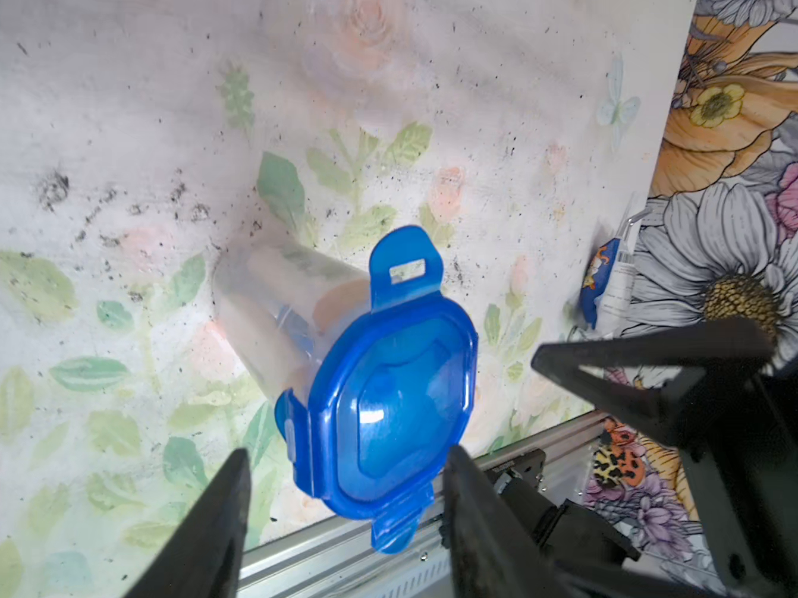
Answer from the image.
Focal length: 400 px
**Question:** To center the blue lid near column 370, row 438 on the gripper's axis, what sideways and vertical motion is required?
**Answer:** right 0.7 cm, down 4.0 cm

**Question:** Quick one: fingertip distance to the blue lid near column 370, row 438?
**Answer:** about 5.7 cm

